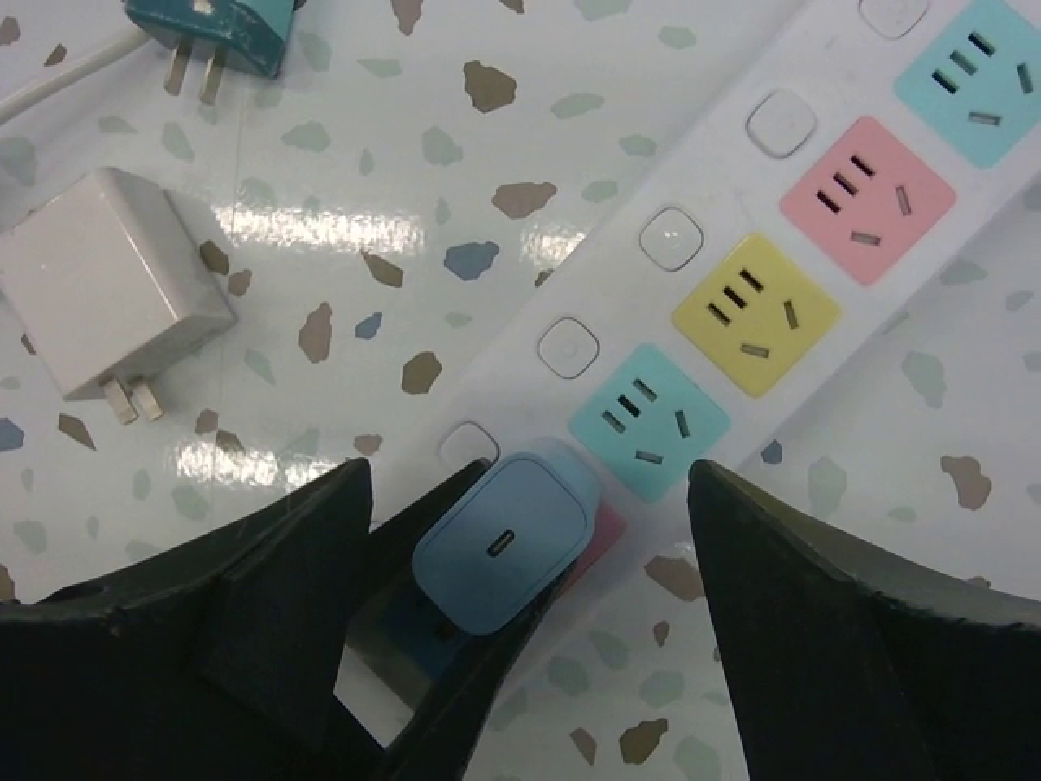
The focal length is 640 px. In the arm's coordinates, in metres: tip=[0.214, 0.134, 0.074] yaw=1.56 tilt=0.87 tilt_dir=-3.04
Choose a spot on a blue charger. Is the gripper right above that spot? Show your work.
Blue charger: at (522, 524)
Where the gripper would land: (529, 475)
Error right in the image ≈ -0.001 m
Error up in the image ≈ -0.012 m
Image right, in the arm's axes = (cos(yaw), sin(yaw)) = (cos(1.56), sin(1.56)) = (0.011, 1.000)
Image up, in the arm's axes = (-sin(yaw), cos(yaw)) = (-1.000, 0.011)
Move = error right * image right + error up * image up = -0.001 * (0.011, 1.000) + (-0.012) * (-1.000, 0.011) = (0.012, -0.001) m
Target = tip + move = (0.214, 0.134) + (0.012, -0.001) = (0.226, 0.133) m
Distance to move = sqrt(0.012^2 + (-0.001)^2) = 0.012 m
Lined up (within 0.02 m)? 0.012 < 0.02, so yes
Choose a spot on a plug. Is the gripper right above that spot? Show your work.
Plug: at (106, 283)
Where the gripper would land: (529, 475)
Error right in the image ≈ -0.138 m
Error up in the image ≈ 0.054 m
Image right, in the arm's axes = (cos(yaw), sin(yaw)) = (cos(1.56), sin(1.56)) = (0.011, 1.000)
Image up, in the arm's axes = (-sin(yaw), cos(yaw)) = (-1.000, 0.011)
Move = error right * image right + error up * image up = -0.138 * (0.011, 1.000) + 0.054 * (-1.000, 0.011) = (-0.056, -0.137) m
Target = tip + move = (0.214, 0.134) + (-0.056, -0.137) = (0.158, -0.003) m
Distance to move = sqrt((-0.056)^2 + (-0.137)^2) = 0.148 m
Lined up (within 0.02 m)? 0.148 >= 0.02, so no
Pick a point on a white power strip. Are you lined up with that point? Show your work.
White power strip: at (836, 161)
Where the gripper would land: (529, 475)
Error right in the image ≈ 0.080 m
Error up in the image ≈ 0.083 m
Image right, in the arm's axes = (cos(yaw), sin(yaw)) = (cos(1.56), sin(1.56)) = (0.011, 1.000)
Image up, in the arm's axes = (-sin(yaw), cos(yaw)) = (-1.000, 0.011)
Move = error right * image right + error up * image up = 0.080 * (0.011, 1.000) + 0.083 * (-1.000, 0.011) = (-0.082, 0.081) m
Target = tip + move = (0.214, 0.134) + (-0.082, 0.081) = (0.132, 0.215) m
Distance to move = sqrt((-0.082)^2 + 0.081^2) = 0.115 m
Lined up (within 0.02 m)? 0.115 >= 0.02, so no
